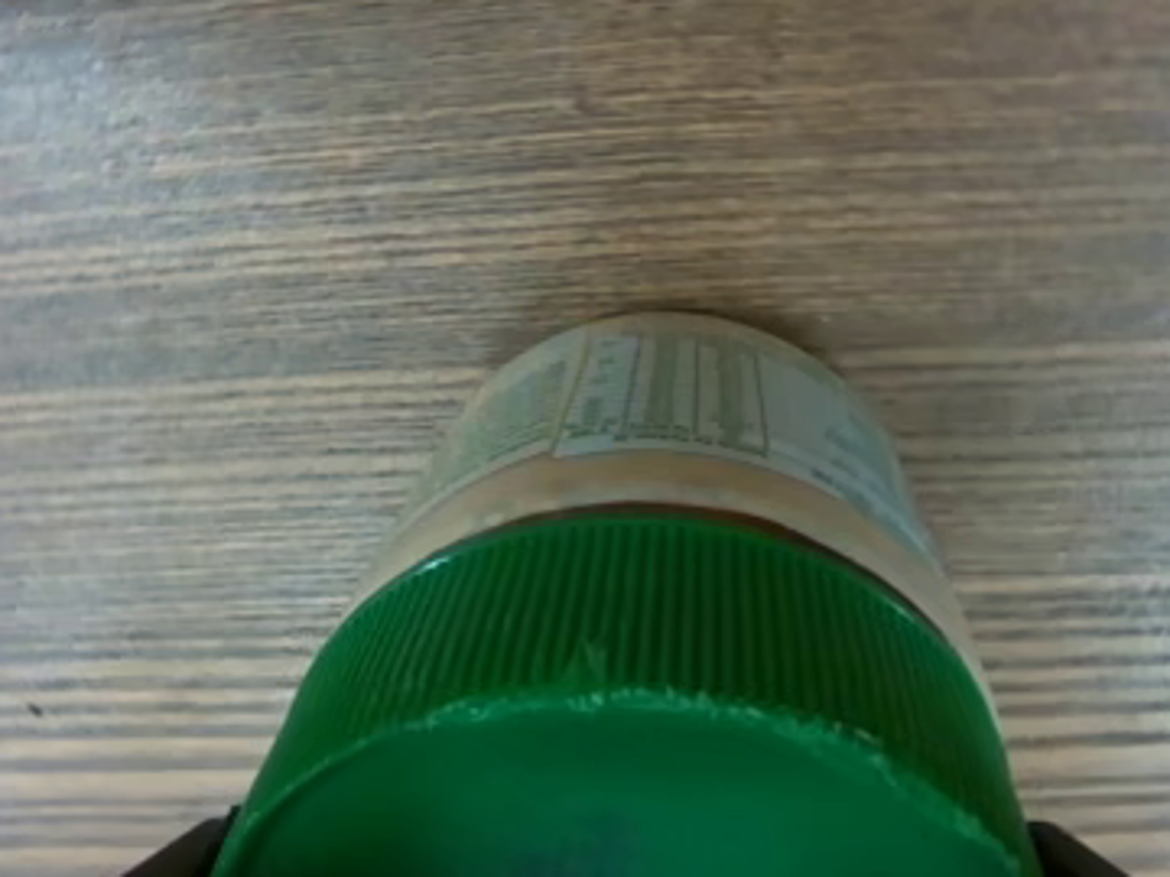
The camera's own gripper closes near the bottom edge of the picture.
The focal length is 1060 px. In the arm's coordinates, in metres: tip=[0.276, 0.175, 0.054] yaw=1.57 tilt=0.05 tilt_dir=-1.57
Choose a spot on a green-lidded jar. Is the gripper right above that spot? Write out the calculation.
Green-lidded jar: pixel (628, 842)
Where the gripper would land: (656, 535)
Error right in the picture ≈ 0.002 m
Error up in the picture ≈ 0.021 m (as if seen from straight overhead; perspective puts the point's pixel below the landing spot)
Picture right, in the arm's axes = (cos(yaw), sin(yaw)) = (cos(1.57), sin(1.57)) = (0.001, 1.000)
Picture up, in the arm's axes = (-sin(yaw), cos(yaw)) = (-1.000, 0.001)
Move = error right × picture right + error up × picture up = 0.002 × (0.001, 1.000) + 0.021 × (-1.000, 0.001) = (-0.021, 0.002) m
Target = tip + move = (0.276, 0.175) + (-0.021, 0.002) = (0.255, 0.177) m
Length of the move = √((-0.021)² + 0.002²) = 0.021 m
Lined up (within 0.02 m)? 0.021 ≥ 0.02, so no
